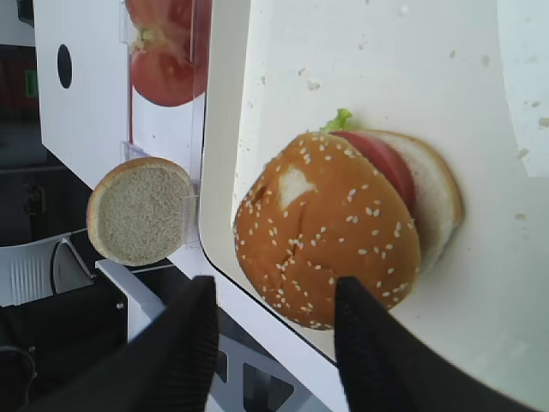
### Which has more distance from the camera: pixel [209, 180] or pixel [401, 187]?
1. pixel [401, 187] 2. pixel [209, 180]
2

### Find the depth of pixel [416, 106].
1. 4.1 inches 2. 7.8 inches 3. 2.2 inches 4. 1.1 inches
2

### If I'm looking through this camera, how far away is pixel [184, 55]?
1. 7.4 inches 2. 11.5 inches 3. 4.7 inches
2

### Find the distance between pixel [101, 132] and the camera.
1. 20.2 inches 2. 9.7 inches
1

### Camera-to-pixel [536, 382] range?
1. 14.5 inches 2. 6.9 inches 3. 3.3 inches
2

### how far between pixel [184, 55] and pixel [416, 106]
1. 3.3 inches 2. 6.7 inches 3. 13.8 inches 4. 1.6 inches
2

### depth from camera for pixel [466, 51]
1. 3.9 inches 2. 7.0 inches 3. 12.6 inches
2

